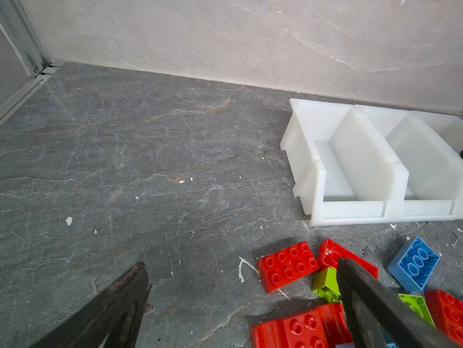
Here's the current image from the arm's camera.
Q1. Sweeping your eyes across the image from left to right, which do you reach first, the blue two-by-four studded plastic brick at [412, 266] or the lime green lego at [325, 284]?
A1. The lime green lego.

Q2. After the blue two-by-four studded plastic brick at [412, 266] and the red two-by-four brick at [292, 262] trade places, the red two-by-four brick at [292, 262] ends up on which side of where it started in the image, right or left?
A2. Right.

Q3. Is it true that the lime green lego at [325, 284] is anywhere but the left half of the image?
A3. Yes.

Q4. If a conveyor moved the red two-by-four brick at [292, 262] sideways until it reached the gripper, would it carry the red two-by-four brick at [292, 262] left or right in the camera image?
A4. Left.

